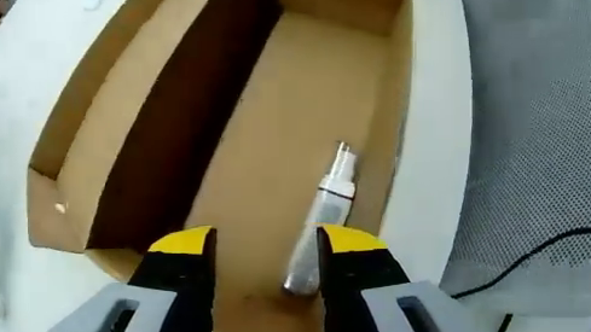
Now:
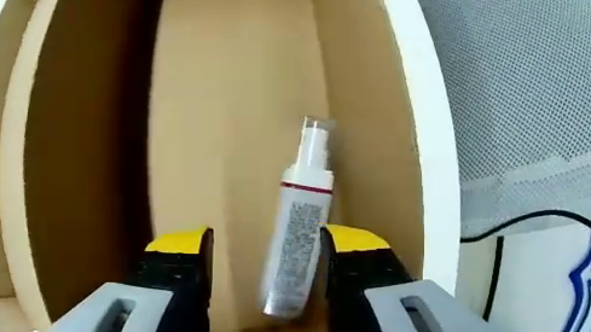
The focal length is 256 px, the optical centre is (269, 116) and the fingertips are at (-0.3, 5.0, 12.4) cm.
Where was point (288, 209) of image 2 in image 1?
[319, 207]
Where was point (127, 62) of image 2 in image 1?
[235, 61]
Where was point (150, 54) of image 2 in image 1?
[252, 66]
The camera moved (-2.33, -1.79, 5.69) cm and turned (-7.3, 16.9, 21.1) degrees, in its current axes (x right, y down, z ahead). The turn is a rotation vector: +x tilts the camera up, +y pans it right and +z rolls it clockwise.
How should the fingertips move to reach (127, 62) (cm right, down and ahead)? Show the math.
Match in image 1: (235, 61)
Lens distortion: too large to triangulate
Estimated depth ≈ 15.8 cm
Right of the camera ≈ -10.0 cm
Down from the camera ≈ -3.8 cm
From the fingertips = (right, down, depth) - fingertips = (-10.0, -3.8, 15.8) - (-0.3, 5.0, 12.4) = (-9.7, -8.8, 3.4) cm
Between the fingers? no
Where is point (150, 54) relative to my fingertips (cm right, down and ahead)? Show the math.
Match in image 1: (252, 66)
Lens distortion: too large to triangulate
Estimated depth ≈ 17.3 cm
Right of the camera ≈ -8.9 cm
Down from the camera ≈ -4.6 cm
From the fingertips = (right, down, depth) - fingertips = (-8.9, -4.6, 17.3) - (-0.3, 5.0, 12.4) = (-8.6, -9.6, 4.9) cm
Between the fingers? no
